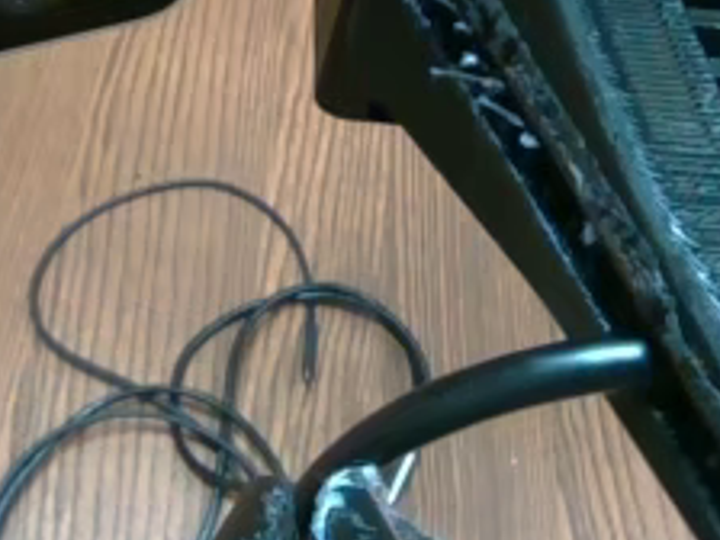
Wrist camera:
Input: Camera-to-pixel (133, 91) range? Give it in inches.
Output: The depth is 26.9 inches.
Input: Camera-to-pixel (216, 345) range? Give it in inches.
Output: The depth is 22.8 inches.
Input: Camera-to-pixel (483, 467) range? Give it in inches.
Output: The depth is 21.6 inches.
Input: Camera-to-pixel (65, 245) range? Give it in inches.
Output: The depth is 24.0 inches.
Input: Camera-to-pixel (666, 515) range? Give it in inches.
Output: The depth is 21.2 inches.
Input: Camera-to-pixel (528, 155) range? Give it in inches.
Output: The depth is 3.7 inches.
